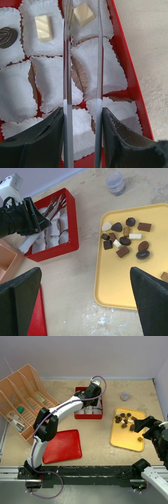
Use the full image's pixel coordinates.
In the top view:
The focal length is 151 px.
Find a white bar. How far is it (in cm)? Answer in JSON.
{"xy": [44, 27], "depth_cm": 21.7}
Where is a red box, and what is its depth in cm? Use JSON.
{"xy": [130, 69], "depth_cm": 19.2}
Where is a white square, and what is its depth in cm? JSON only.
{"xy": [83, 14], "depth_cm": 22.0}
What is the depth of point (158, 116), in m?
0.25
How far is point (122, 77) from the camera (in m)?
0.23
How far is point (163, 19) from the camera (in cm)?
24.3
